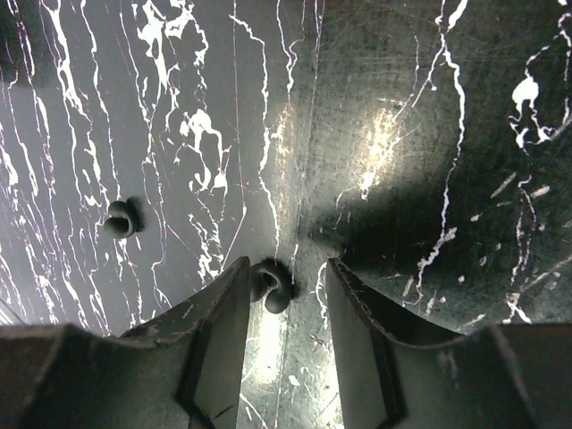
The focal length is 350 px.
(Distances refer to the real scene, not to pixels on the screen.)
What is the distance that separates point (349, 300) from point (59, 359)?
0.073 metres

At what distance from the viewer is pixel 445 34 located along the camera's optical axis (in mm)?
102

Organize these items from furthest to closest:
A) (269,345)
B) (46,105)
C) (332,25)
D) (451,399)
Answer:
(46,105)
(269,345)
(332,25)
(451,399)

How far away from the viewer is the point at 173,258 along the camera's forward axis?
0.750ft

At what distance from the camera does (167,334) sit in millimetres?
71

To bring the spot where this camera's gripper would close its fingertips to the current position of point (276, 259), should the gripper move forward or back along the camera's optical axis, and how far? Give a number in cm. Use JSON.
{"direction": "forward", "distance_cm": 2.5}

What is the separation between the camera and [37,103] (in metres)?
0.273

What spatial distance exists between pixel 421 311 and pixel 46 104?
0.296 meters

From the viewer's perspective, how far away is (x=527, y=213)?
0.105 metres

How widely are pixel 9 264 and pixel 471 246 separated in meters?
0.592

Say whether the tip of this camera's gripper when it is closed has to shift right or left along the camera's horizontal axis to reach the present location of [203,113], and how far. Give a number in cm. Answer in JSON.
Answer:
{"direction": "left", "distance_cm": 4.0}

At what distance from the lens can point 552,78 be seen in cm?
9.2

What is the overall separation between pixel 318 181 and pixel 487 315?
79 millimetres

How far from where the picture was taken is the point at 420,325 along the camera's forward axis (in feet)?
0.246

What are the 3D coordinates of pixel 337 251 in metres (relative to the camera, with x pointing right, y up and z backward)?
(0.021, -0.014, -0.150)

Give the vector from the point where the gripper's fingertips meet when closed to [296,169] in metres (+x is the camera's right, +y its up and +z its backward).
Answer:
(0.005, 0.040, 0.000)

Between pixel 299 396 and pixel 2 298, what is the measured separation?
633 millimetres

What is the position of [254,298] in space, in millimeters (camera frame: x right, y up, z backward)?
(-18, -40, -174)

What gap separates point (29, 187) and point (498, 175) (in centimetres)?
40.2

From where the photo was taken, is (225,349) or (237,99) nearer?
(225,349)

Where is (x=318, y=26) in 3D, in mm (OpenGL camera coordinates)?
(10, 68, -124)

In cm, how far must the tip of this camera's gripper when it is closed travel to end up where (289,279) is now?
2.6

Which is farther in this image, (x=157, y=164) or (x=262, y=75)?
(x=157, y=164)

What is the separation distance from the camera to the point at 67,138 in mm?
263

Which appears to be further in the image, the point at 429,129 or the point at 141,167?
the point at 141,167

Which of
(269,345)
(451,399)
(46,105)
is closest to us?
(451,399)

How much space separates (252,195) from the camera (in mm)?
169
